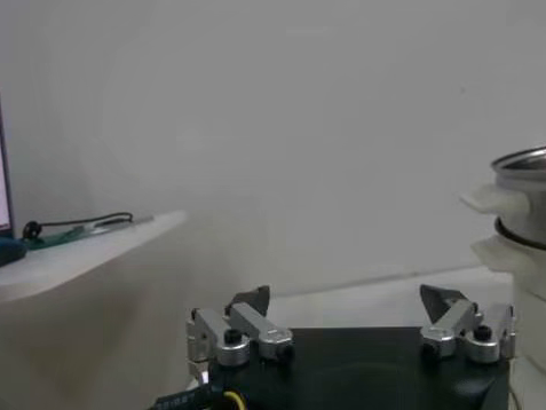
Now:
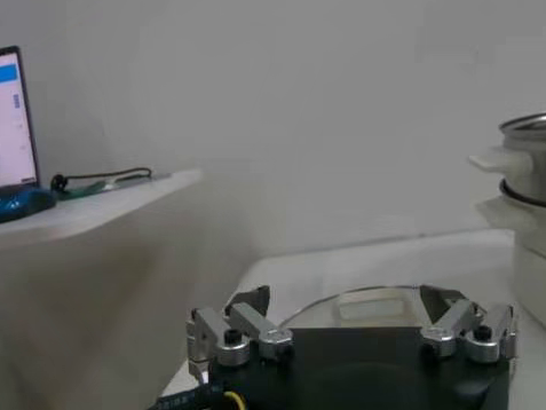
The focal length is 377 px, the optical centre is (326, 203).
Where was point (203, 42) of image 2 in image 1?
[188, 83]
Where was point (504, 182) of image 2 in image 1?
[499, 221]
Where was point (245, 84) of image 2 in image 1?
[231, 123]
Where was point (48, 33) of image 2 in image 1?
[31, 77]
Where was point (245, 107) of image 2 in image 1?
[231, 146]
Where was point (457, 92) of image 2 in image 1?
[445, 127]
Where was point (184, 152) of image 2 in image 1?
[169, 194]
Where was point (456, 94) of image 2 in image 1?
[444, 130]
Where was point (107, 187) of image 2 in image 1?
[86, 232]
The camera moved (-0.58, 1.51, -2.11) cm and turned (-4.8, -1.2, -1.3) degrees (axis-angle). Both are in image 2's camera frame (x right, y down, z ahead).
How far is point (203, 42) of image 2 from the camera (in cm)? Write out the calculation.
In image 1: (188, 83)
Lens distortion: small
Without the rotation = (188, 83) rotated by (4.8, 1.2, 1.3) degrees = (196, 45)
Shift in x = 196 − 203 = -7 px, too small to triangulate
Depth by eye ≈ 69.9 cm
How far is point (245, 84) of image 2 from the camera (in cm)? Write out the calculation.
In image 1: (231, 123)
Lens distortion: small
Without the rotation = (231, 123) rotated by (4.8, 1.2, 1.3) degrees = (240, 88)
Shift in x = 240 − 245 = -5 px, too small to triangulate
Depth by eye ≈ 71.0 cm
